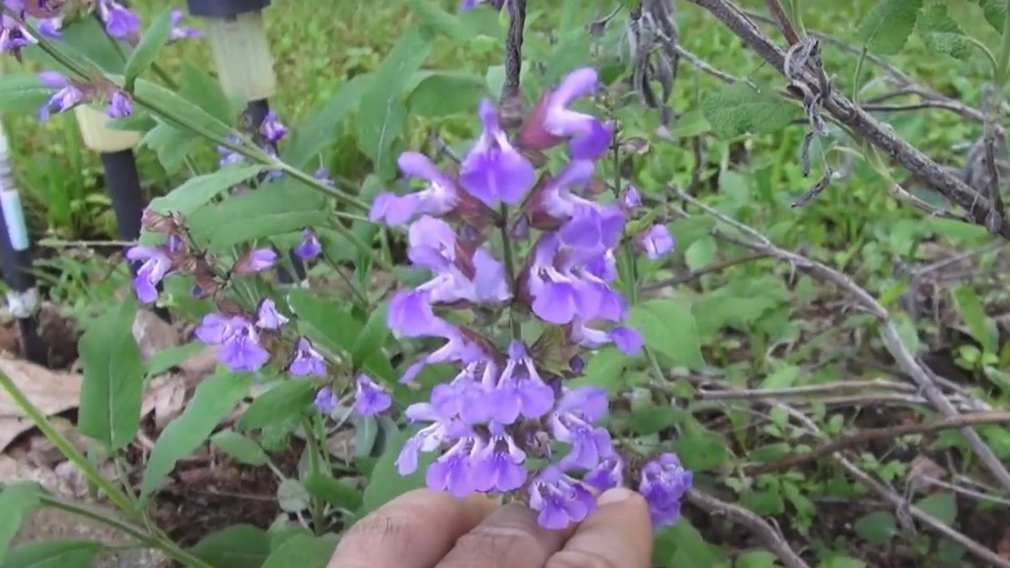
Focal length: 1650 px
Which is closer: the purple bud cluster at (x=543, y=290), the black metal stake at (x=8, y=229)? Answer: The purple bud cluster
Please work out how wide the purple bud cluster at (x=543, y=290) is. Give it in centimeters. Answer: 7.8 centimeters
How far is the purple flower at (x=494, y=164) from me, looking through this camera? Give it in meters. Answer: 0.501 meters
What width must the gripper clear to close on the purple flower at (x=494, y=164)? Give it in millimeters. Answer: 21 millimeters
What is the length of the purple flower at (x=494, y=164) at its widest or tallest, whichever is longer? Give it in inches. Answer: 1.3 inches
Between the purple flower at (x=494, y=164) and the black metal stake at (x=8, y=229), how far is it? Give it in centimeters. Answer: 69.4 centimeters
